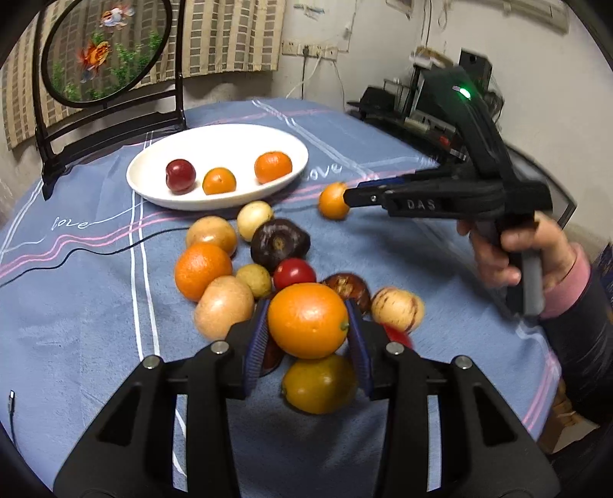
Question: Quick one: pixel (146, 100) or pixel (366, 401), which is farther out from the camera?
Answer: Pixel (146, 100) lies farther out.

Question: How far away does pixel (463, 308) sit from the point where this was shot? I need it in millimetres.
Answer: 181 millimetres from the camera.

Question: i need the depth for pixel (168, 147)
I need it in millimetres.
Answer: Approximately 315 millimetres.

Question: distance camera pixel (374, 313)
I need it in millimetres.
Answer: Approximately 158 millimetres.

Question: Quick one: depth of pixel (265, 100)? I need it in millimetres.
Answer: Roughly 600 millimetres from the viewpoint.

